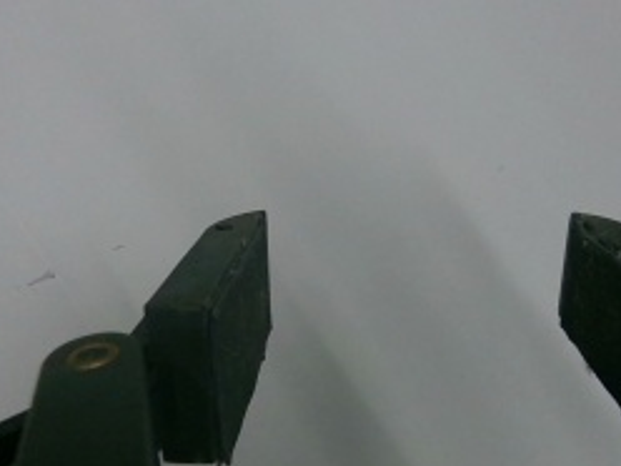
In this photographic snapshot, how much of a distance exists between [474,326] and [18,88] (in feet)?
0.477

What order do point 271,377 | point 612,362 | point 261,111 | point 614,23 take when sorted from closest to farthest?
point 612,362 < point 271,377 < point 261,111 < point 614,23

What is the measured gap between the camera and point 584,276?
9.1cm

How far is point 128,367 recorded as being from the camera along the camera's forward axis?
6.7 cm

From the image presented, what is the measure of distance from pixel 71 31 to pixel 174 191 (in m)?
0.057

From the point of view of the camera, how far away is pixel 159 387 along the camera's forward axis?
7.4 cm

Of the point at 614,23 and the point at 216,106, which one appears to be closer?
the point at 216,106

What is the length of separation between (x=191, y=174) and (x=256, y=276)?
0.241 feet

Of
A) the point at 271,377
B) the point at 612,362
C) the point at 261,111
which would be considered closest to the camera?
the point at 612,362

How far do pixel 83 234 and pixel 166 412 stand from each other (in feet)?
0.284

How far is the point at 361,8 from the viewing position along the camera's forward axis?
187 millimetres

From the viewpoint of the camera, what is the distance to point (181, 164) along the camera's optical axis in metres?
0.158

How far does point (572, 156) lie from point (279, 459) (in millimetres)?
142

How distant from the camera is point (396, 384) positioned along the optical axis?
0.153m

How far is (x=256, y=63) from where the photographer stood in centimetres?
17.2

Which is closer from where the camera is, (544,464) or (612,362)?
(612,362)

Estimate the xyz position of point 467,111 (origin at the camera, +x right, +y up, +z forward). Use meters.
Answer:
(0.055, 0.042, 0.185)

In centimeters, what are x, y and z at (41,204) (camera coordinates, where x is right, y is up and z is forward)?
(-6.9, 0.8, 14.8)

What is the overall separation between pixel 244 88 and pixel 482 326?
103mm

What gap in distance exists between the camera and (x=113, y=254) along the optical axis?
0.148 m

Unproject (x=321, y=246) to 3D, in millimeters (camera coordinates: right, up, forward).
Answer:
(4, -4, 160)

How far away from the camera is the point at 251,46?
174 millimetres
